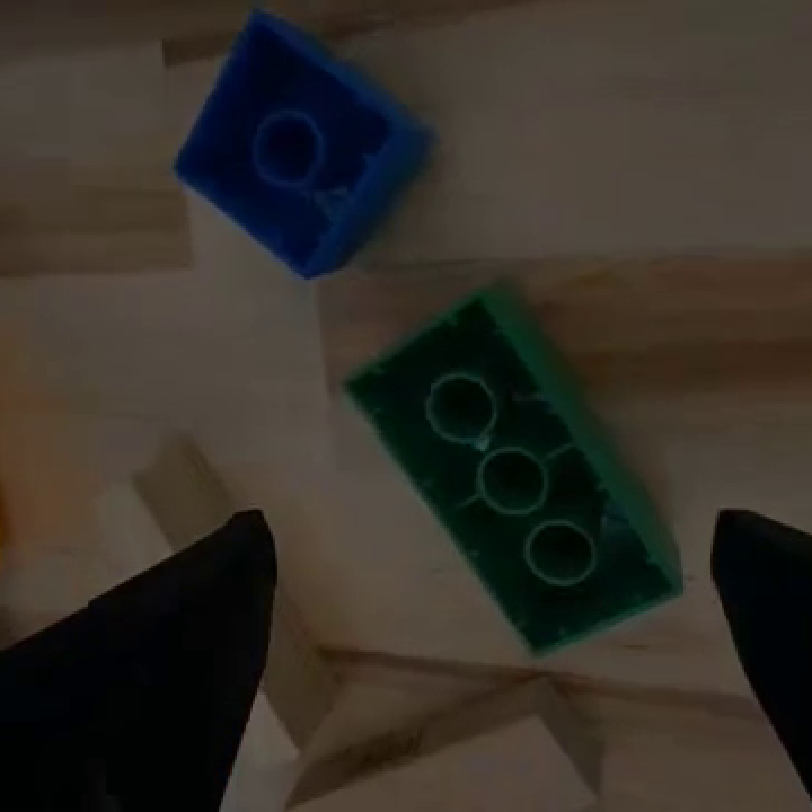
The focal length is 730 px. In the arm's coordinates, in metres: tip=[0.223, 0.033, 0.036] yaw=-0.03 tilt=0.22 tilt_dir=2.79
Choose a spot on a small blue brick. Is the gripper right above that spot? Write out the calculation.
Small blue brick: pixel (303, 154)
Going straight down, the gripper lands at: (520, 483)
Offset right in the picture ≈ -0.041 m
Offset up in the picture ≈ 0.058 m
Picture right, in the arm's axes = (cos(yaw), sin(yaw)) = (cos(-0.03), sin(-0.03)) = (1.000, -0.030)
Picture up, in the arm's axes = (-sin(yaw), cos(yaw)) = (0.030, 1.000)
Move = offset right × picture right + offset up × picture up = -0.041 × (1.000, -0.030) + 0.058 × (0.030, 1.000) = (-0.039, 0.059) m
Goal = tip + move = (0.223, 0.033) + (-0.039, 0.059) = (0.184, 0.092) m
Distance to move = √((-0.039)² + 0.059²) = 0.071 m
Lined up (within 0.02 m)? 0.071 ≥ 0.02, so no
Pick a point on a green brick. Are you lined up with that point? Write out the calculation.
Green brick: pixel (468, 398)
Going straight down, the gripper lands at: (520, 483)
Offset right in the picture ≈ -0.010 m
Offset up in the picture ≈ 0.015 m
Picture right, in the arm's axes = (cos(yaw), sin(yaw)) = (cos(-0.03), sin(-0.03)) = (1.000, -0.030)
Picture up, in the arm's axes = (-sin(yaw), cos(yaw)) = (0.030, 1.000)
Move = offset right × picture right + offset up × picture up = -0.010 × (1.000, -0.030) + 0.015 × (0.030, 1.000) = (-0.010, 0.015) m
Goal = tip + move = (0.223, 0.033) + (-0.010, 0.015) = (0.213, 0.048) m
Distance to move = √((-0.010)² + 0.015²) = 0.018 m
Lined up (within 0.02 m)? 0.018 < 0.02, so yes
